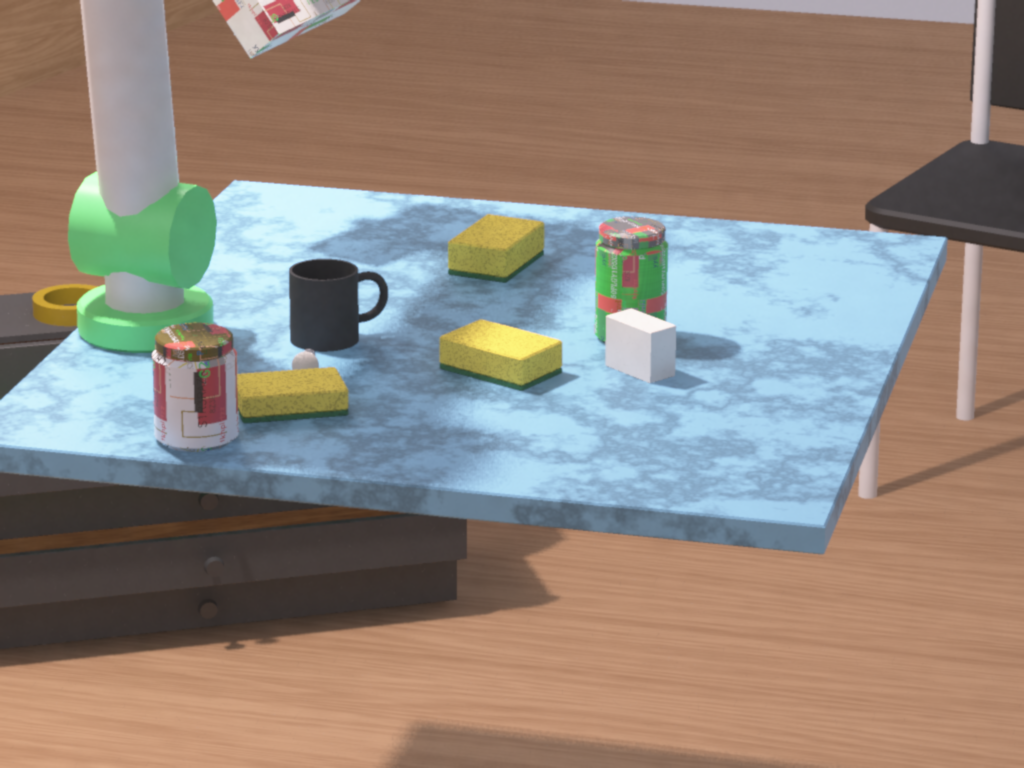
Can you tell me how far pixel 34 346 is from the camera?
15.924 ft

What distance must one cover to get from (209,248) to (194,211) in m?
0.059

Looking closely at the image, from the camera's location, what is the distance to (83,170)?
7.024m

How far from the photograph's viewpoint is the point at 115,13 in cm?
367.8

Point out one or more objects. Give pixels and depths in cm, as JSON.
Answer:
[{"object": "sponge", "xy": [496, 248], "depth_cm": 401.5}]

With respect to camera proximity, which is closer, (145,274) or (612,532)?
(612,532)

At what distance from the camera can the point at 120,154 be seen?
147.58 inches

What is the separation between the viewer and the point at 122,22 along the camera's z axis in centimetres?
368.2

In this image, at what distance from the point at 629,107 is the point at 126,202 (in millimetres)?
3758

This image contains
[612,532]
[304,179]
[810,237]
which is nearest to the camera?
[612,532]

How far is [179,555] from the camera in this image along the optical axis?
4897 millimetres

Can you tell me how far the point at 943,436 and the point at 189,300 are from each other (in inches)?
84.17

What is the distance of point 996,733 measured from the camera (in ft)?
15.522

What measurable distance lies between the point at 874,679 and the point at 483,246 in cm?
114.7

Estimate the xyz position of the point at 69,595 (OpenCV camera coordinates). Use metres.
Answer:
(-0.594, 0.284, 4.873)

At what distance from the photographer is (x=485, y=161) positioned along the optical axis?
7.096 m

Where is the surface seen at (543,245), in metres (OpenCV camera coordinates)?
(0.036, -0.157, 4.110)

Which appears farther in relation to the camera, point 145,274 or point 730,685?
point 730,685
